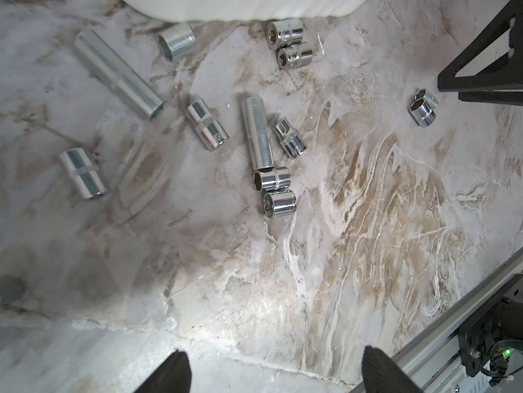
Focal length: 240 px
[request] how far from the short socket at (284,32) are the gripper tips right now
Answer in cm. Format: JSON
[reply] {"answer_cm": 20.8}
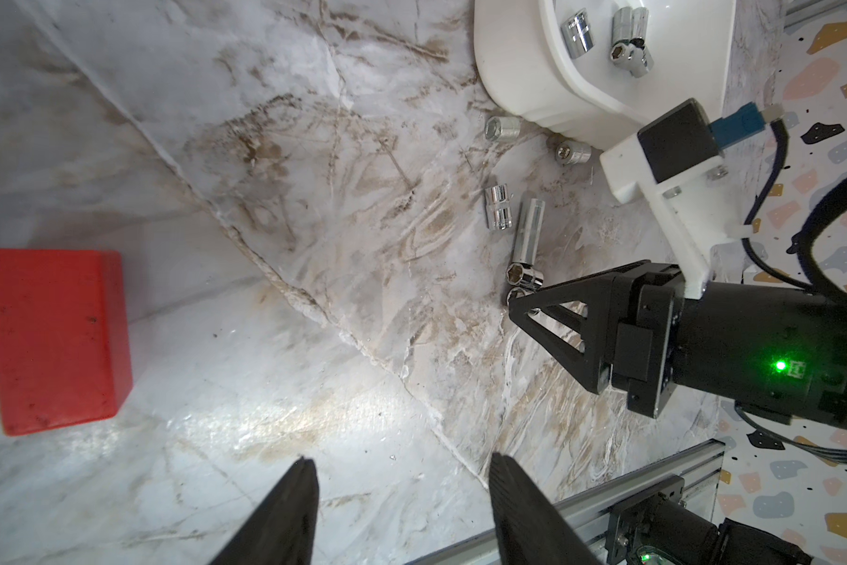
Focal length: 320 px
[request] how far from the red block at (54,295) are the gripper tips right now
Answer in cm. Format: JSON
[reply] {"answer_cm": 12.7}
